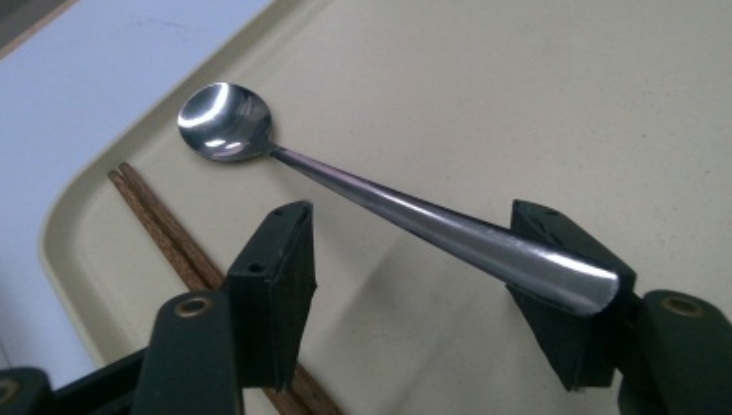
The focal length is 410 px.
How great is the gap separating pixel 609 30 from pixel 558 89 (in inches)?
1.34

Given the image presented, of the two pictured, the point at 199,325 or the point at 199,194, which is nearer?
the point at 199,325

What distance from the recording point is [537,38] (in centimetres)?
16.0

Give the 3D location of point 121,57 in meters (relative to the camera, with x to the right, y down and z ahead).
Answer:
(-0.152, -0.093, 0.253)

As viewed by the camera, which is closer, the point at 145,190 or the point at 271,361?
the point at 271,361

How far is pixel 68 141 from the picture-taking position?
0.22 m

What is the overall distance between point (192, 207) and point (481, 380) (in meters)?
0.12

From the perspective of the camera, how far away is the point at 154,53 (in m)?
0.24

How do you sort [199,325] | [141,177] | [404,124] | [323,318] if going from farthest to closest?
[141,177]
[404,124]
[323,318]
[199,325]

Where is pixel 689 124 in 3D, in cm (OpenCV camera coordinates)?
(10.1, -2.6, 12.4)

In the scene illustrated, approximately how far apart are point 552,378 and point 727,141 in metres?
0.09

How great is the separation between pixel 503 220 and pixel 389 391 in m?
0.06

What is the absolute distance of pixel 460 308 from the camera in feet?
0.38

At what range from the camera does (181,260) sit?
0.489 feet

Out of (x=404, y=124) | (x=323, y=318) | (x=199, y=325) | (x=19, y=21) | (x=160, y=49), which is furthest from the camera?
(x=19, y=21)

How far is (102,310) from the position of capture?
14.7 centimetres

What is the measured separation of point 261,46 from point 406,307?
0.16 metres

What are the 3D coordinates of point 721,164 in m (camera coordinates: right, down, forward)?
(0.103, -0.012, 0.116)

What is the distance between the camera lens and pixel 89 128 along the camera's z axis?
22.2 centimetres

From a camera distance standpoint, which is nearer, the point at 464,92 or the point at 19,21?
the point at 464,92

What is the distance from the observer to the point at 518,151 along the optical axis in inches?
5.38

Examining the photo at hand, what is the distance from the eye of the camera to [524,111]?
144 mm

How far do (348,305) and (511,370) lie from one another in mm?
50
